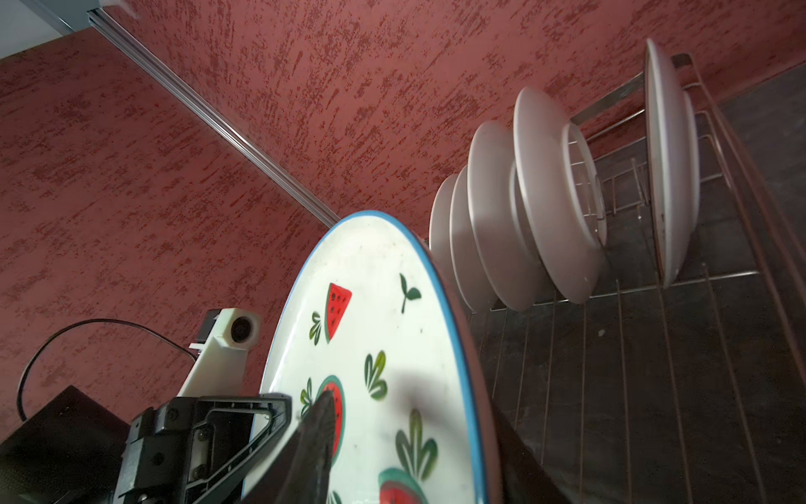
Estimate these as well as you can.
(1) Which half of a non-mirrored copy of this photo contains the part of the dish rack at pixel (647,385), right or left?
Solution: right
(2) With the least rotation, the arm should get the dish rack at pixel (647,385) off the edge of the image. Should the camera yaw left or right?
Solution: left
